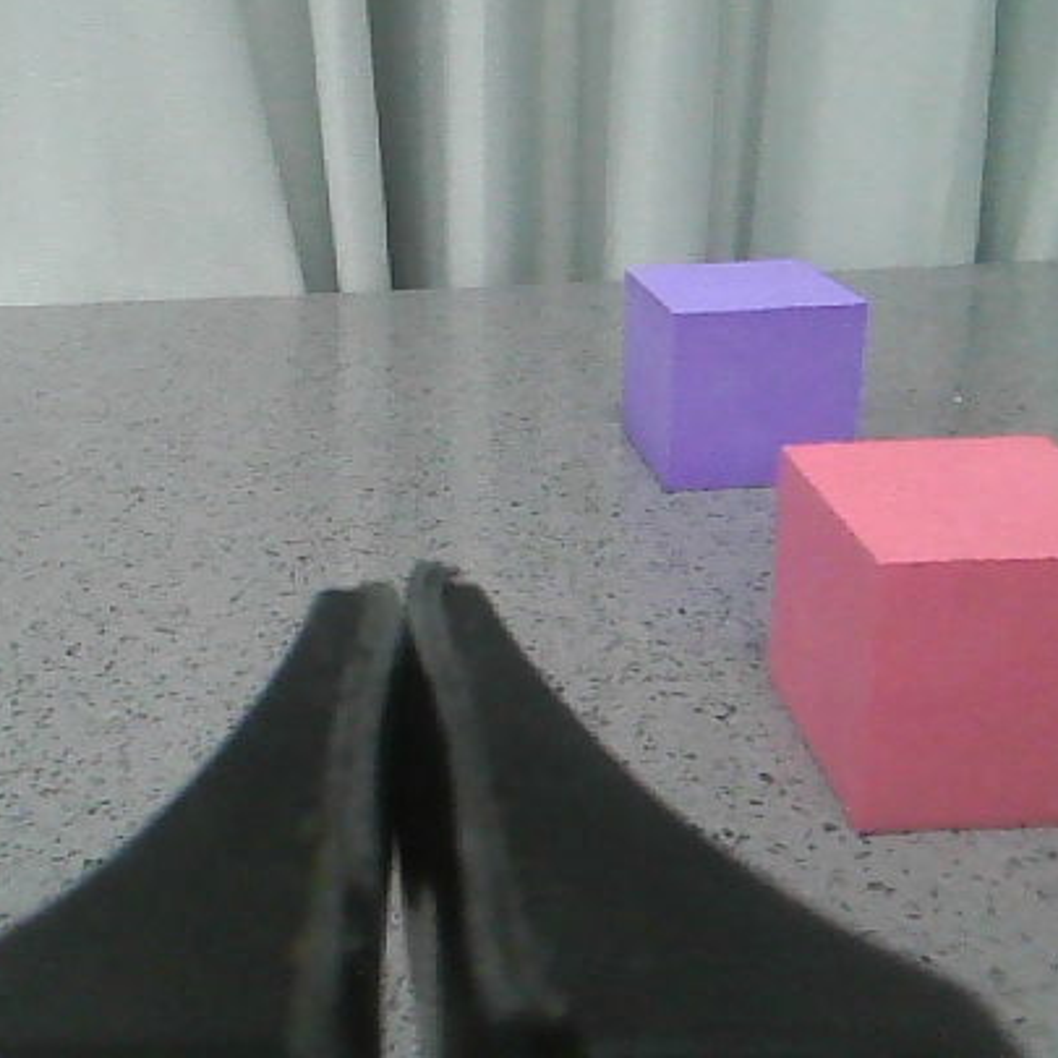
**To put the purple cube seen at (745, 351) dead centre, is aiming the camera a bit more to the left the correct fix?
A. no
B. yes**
A

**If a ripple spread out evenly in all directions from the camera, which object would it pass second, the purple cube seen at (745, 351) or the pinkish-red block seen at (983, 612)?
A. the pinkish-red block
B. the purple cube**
B

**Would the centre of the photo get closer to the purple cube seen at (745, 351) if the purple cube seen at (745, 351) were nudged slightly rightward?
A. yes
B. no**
B

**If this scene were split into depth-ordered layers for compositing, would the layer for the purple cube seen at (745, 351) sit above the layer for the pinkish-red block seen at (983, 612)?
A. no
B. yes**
A

